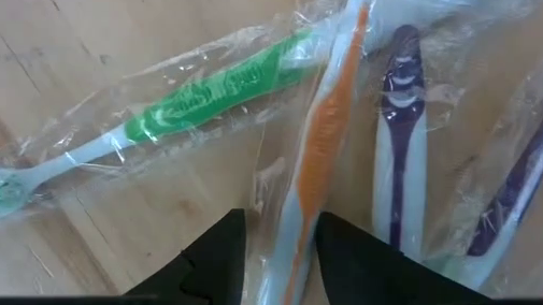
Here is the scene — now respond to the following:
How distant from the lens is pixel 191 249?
76 millimetres

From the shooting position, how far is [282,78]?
100mm

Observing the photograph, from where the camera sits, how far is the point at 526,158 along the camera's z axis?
0.10 m

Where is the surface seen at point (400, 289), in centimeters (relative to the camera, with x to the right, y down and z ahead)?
(2.3, 2.4, 6.2)

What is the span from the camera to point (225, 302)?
0.224 ft

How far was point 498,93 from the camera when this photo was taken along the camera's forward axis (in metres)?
0.10

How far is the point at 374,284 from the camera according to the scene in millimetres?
68

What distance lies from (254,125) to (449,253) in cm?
6.5

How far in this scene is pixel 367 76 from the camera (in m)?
0.10

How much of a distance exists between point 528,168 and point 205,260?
0.288 ft

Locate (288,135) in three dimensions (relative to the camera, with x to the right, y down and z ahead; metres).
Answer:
(0.005, -0.005, 0.105)

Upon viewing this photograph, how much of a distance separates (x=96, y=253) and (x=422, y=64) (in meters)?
0.11

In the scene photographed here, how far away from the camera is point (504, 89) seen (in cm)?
10.1

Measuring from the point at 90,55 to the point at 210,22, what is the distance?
3.7cm

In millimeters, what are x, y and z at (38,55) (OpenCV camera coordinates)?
(-71, -30, 102)

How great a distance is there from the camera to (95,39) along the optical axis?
0.10 metres

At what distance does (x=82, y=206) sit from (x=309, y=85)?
0.08 m

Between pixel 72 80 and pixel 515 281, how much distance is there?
140 mm
